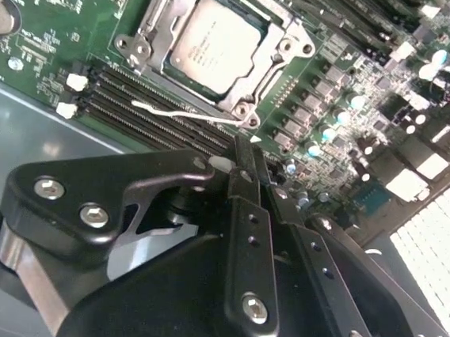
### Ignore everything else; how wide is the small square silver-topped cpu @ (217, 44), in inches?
1.7in, roughly.

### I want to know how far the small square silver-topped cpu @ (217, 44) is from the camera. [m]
Its depth is about 0.179m.

